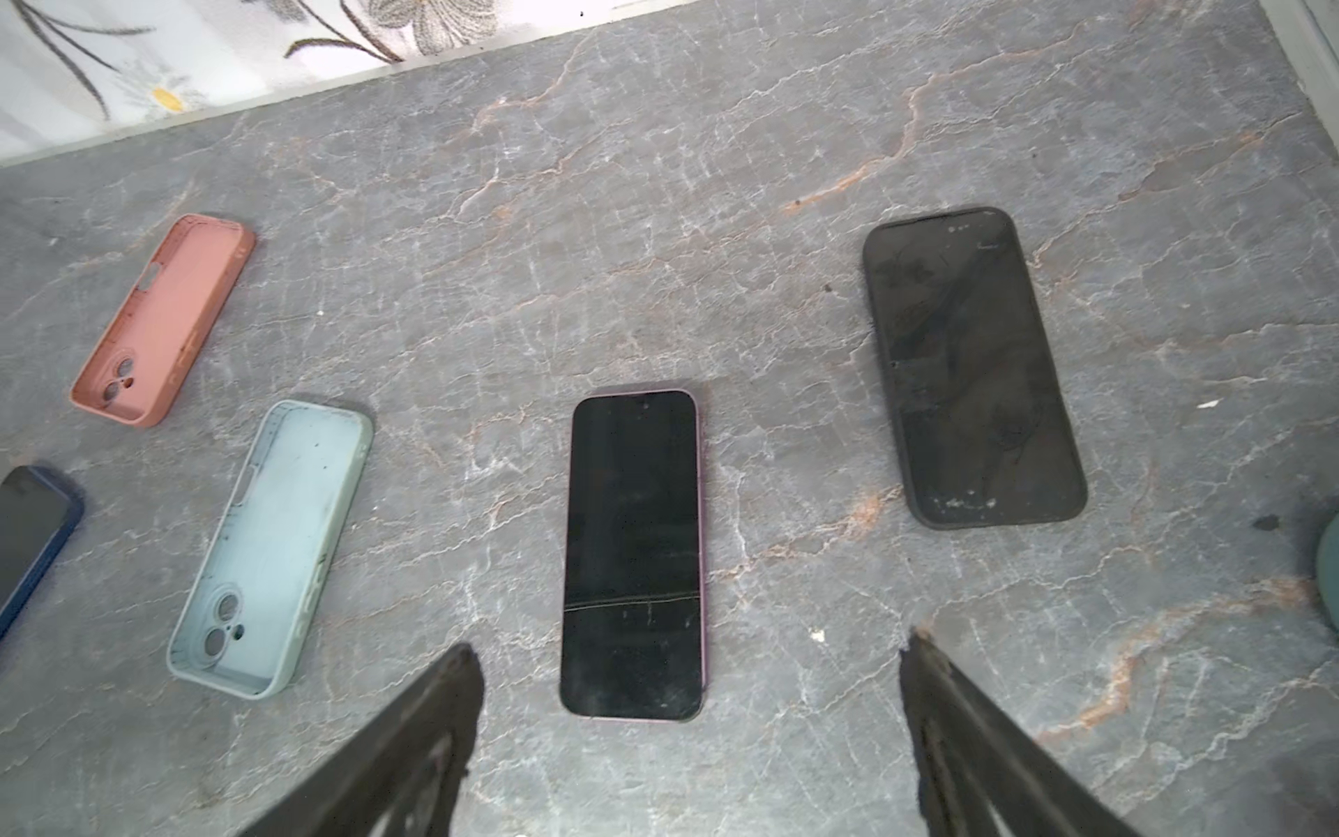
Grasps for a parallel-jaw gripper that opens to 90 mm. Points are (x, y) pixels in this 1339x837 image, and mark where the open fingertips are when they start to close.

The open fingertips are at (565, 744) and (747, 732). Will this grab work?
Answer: No

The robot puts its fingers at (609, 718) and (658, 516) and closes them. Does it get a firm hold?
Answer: No

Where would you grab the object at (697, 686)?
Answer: [[553, 545], [724, 543]]

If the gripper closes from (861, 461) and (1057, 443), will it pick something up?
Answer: No

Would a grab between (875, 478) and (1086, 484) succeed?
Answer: No

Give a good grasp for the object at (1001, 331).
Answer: [[865, 375], [1058, 351]]

